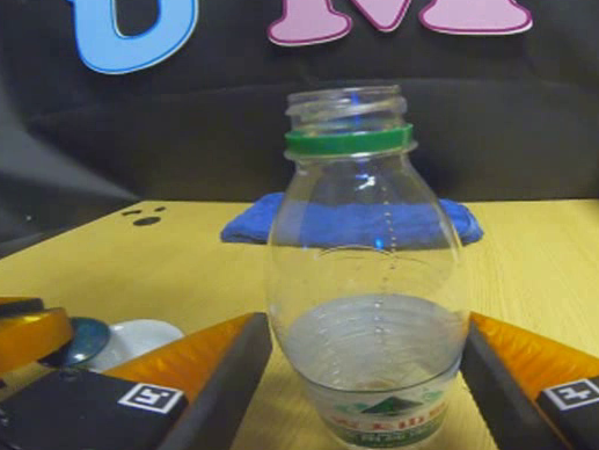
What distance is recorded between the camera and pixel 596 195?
533 millimetres

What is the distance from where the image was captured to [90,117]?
72.2 centimetres

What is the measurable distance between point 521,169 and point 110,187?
856mm

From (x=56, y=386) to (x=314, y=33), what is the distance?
59.8 cm

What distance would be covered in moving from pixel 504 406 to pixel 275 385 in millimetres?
208

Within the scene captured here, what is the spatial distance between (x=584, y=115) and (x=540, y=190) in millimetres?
172

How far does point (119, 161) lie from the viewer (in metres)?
0.774

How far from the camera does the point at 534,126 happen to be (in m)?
0.509

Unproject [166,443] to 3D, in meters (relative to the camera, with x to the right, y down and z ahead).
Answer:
(-0.031, 0.054, 0.067)

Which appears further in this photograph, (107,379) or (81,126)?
(81,126)

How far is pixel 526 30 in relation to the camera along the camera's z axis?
0.430 meters

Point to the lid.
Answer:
(83, 340)

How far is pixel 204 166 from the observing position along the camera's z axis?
0.724m

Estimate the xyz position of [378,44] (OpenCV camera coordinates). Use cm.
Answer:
(11.4, -31.3, 51.5)

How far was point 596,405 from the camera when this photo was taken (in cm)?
5.9

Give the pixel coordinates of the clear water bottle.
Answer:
[366, 305]

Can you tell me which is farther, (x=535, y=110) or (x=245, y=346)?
(x=535, y=110)

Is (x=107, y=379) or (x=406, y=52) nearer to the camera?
(x=107, y=379)

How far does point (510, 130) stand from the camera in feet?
1.727
